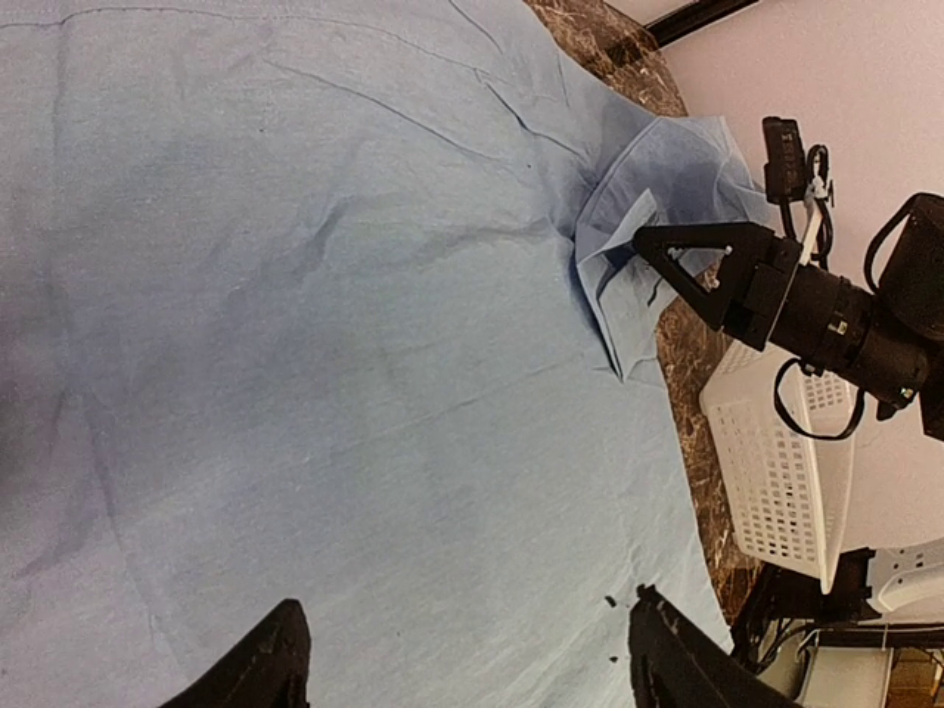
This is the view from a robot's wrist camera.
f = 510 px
Find: distance between gripper tips and the cloth at (306,369). Measure in centimetres. Digits only.
Answer: 12.2
